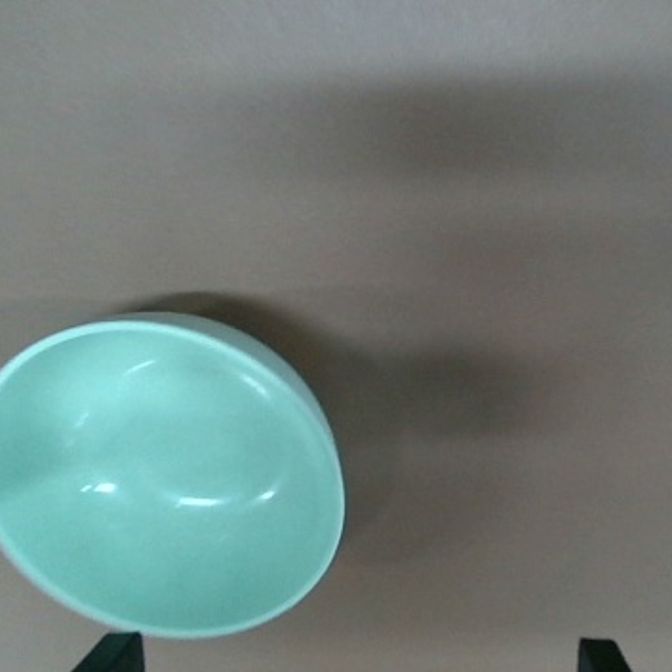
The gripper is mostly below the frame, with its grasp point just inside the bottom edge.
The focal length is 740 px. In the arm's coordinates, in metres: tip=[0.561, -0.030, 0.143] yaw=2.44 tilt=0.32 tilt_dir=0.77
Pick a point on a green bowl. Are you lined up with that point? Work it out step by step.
Green bowl: at (155, 476)
Where the gripper would land: (397, 377)
Gap right in the picture ≈ -0.106 m
Gap up in the picture ≈ -0.046 m
Picture right, in the arm's axes = (cos(yaw), sin(yaw)) = (cos(2.44), sin(2.44)) = (-0.764, 0.645)
Picture up, in the arm's axes = (-sin(yaw), cos(yaw)) = (-0.645, -0.764)
Move = gap right × picture right + gap up × picture up = -0.106 × (-0.764, 0.645) + (-0.046) × (-0.645, -0.764) = (0.111, -0.033) m
New position = tip + move = (0.561, -0.030) + (0.111, -0.033) = (0.672, -0.063) m
Length of the move = √(0.111² + (-0.033)²) = 0.116 m
Lined up (within 0.02 m)? 0.116 ≥ 0.02, so no
